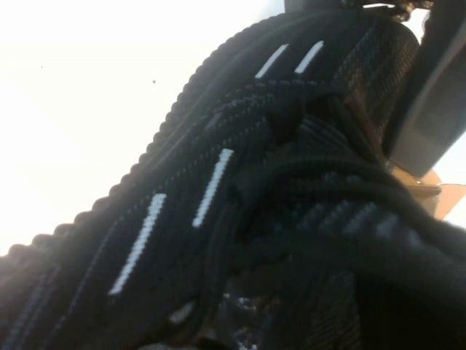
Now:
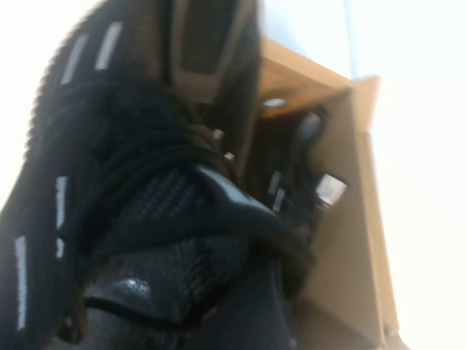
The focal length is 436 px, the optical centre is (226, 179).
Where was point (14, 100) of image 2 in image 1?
[133, 74]
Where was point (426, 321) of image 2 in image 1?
out of view
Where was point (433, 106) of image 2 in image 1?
out of view
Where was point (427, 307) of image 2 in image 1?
out of view
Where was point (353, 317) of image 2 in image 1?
out of view
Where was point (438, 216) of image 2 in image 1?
out of view
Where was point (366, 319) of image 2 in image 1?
out of view
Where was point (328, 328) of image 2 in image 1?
out of view
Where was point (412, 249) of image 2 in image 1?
out of view
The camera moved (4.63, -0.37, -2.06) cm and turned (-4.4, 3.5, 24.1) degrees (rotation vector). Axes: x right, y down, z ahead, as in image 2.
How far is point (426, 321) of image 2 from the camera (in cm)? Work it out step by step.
In image 1: out of view, so can't triangulate
Depth ~ 68.1 cm
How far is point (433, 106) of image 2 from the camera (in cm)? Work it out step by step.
In image 1: out of view, so can't triangulate
Depth ~ 68.9 cm
